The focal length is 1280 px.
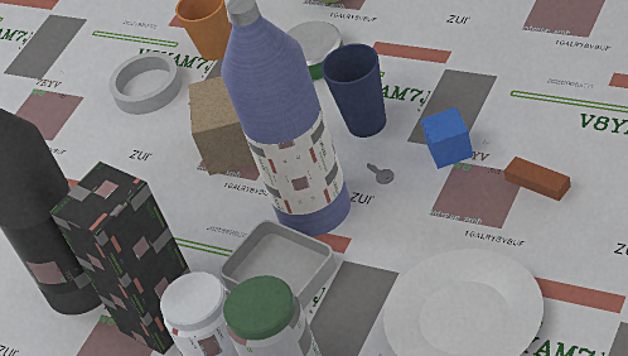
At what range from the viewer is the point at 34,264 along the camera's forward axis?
55.45 inches

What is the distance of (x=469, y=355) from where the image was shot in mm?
1299

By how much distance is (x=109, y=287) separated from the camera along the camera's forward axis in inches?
53.00

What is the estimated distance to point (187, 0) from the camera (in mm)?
1705

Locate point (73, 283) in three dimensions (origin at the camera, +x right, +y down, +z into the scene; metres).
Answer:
(-0.270, 0.118, 1.434)

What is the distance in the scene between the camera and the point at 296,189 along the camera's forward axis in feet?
4.622

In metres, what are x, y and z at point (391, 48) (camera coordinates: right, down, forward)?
(0.100, -0.166, 1.654)

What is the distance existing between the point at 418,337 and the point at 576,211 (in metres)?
0.232

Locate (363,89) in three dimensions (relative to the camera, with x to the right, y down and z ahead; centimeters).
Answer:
(5.8, -10.3, 148.9)

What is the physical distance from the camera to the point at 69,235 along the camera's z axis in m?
1.304

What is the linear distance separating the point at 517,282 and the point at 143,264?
0.391 meters

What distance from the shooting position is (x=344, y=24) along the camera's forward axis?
5.605 feet

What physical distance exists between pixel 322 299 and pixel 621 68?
0.461 m

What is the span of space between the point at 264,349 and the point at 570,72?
22.34 inches

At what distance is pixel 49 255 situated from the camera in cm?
139.5

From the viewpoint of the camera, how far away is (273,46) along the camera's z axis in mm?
1294

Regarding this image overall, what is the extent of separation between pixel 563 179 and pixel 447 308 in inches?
7.90
